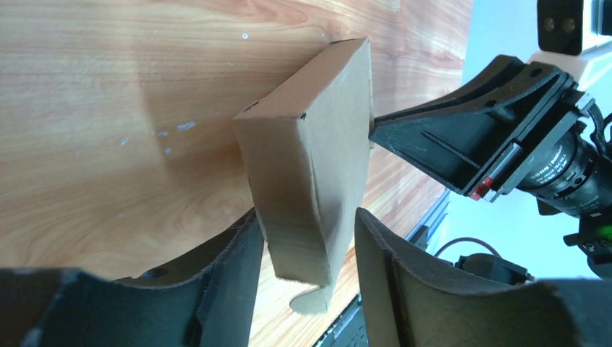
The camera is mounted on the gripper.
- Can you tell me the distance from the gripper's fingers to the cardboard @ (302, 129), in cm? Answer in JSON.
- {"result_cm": 5.8}
